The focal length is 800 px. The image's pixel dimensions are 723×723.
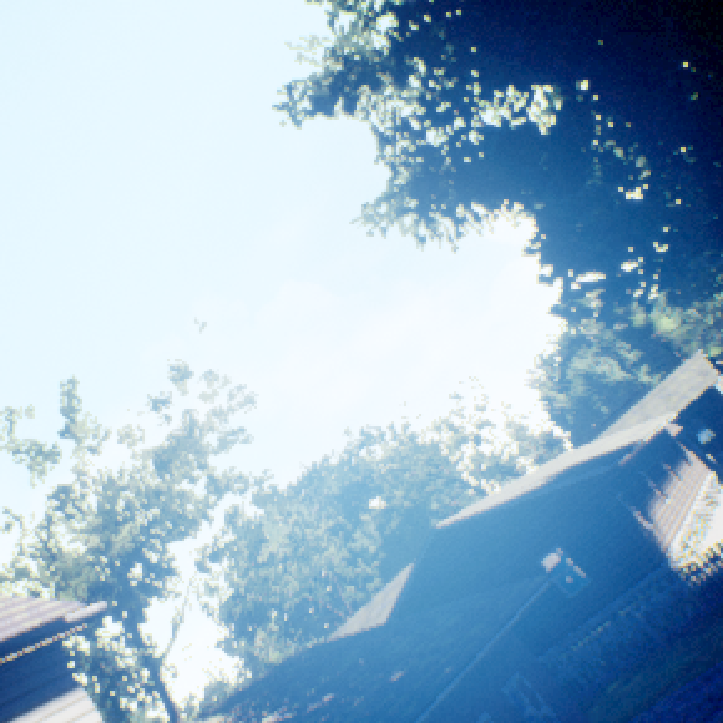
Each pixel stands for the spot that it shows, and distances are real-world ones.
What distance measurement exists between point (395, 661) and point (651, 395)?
48338mm

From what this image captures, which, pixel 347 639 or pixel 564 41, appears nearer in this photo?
pixel 347 639

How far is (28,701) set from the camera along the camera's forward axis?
8343mm

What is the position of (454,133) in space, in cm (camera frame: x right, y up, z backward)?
(319, 824, -2945)

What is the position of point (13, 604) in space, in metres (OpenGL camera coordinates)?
(-4.46, -3.09, -9.69)

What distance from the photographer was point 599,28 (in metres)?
25.5

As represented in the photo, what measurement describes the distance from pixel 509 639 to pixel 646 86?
19135 millimetres

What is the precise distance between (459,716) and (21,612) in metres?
7.74

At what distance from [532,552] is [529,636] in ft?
10.0

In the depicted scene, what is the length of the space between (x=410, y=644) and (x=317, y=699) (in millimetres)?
2376

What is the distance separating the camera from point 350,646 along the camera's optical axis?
57.5 ft

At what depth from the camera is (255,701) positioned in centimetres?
1550

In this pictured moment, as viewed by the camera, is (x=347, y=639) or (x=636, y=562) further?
(x=636, y=562)

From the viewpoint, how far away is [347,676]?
1455cm

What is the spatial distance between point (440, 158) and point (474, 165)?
1.74 metres

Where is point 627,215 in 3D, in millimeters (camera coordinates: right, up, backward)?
(8853, 4977, -28496)

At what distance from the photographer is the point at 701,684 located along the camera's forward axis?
17161 millimetres

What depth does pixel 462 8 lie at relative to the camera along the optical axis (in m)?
27.1

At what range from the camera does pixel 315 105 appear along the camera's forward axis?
34.6m

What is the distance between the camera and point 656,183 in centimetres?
2767
